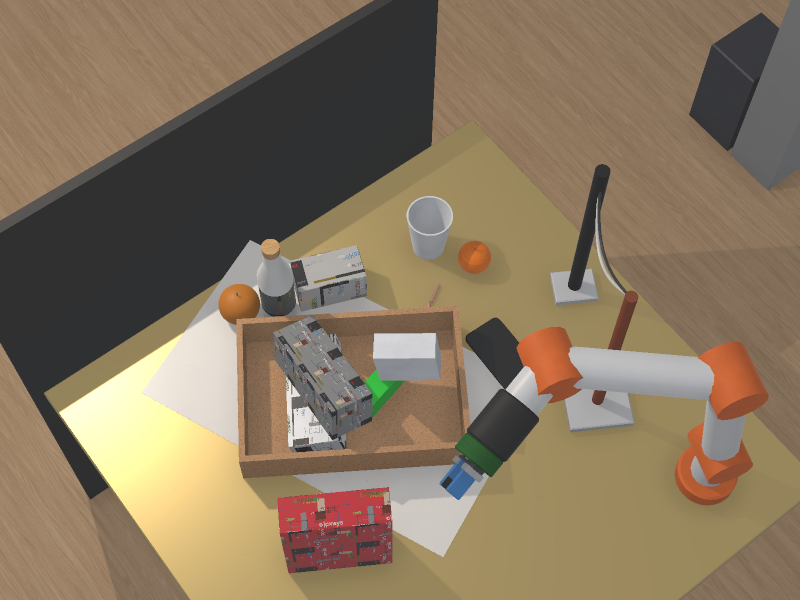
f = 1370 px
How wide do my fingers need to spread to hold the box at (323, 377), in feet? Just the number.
0.3
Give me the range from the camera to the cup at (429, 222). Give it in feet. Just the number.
8.1
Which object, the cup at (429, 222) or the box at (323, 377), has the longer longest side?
box
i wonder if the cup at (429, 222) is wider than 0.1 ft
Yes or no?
yes
